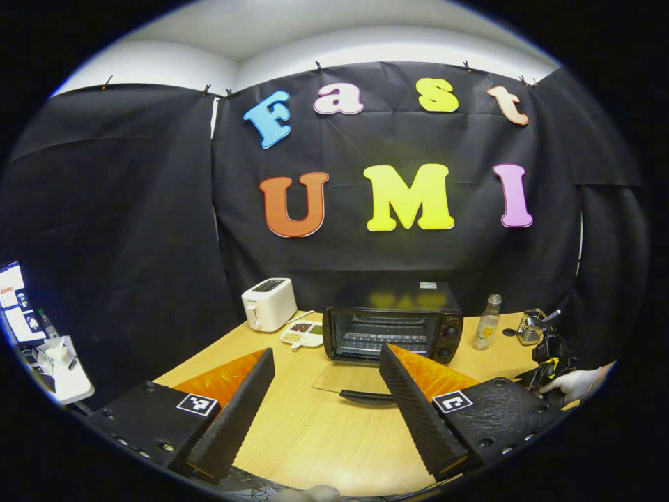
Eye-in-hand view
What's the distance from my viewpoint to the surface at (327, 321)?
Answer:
49.2 centimeters.
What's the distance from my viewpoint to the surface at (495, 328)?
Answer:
43.4 centimeters.
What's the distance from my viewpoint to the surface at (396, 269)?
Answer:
80.1 centimeters.
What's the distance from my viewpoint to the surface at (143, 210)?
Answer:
61.5 centimeters.
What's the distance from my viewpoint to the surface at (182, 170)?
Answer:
74.2 centimeters.
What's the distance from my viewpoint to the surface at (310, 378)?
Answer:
44.9 centimeters.
